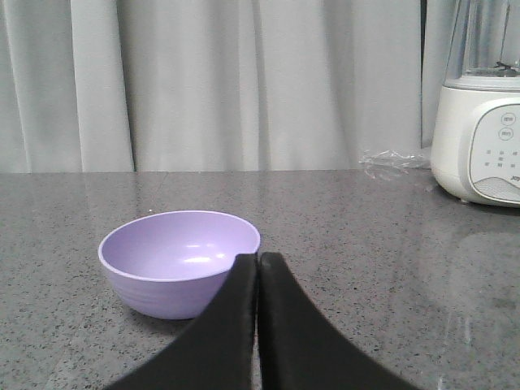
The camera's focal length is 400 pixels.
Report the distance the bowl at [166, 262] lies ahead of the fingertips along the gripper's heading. Close to 231mm.
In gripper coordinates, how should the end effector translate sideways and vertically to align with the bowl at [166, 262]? You'd move 85mm to the left and 137mm down.
